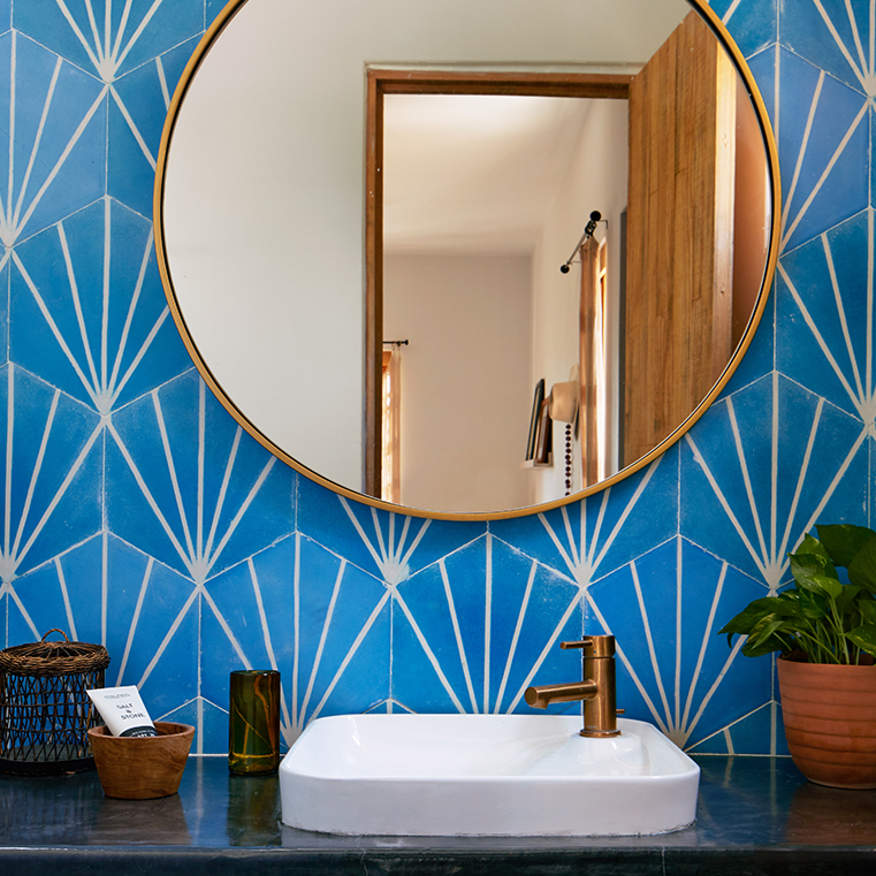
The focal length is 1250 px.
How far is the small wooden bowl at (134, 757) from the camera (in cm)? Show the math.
Edge pixels: (87, 733), (195, 733)
True span: about 12.3 cm
Span in the image = 195 - 87 = 108 px
Depth = focal length * true span / span in the image = 1250 * 12.3 / 108 = 142.4 cm
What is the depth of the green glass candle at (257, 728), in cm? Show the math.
Edge pixels: (255, 670), (254, 773)
True span: about 13.0 cm
Span in the image = sqrt((255 - 254)^2 + (773 - 670)^2) = 103 px
Depth = focal length * true span / span in the image = 1250 * 13.0 / 103 = 157.8 cm
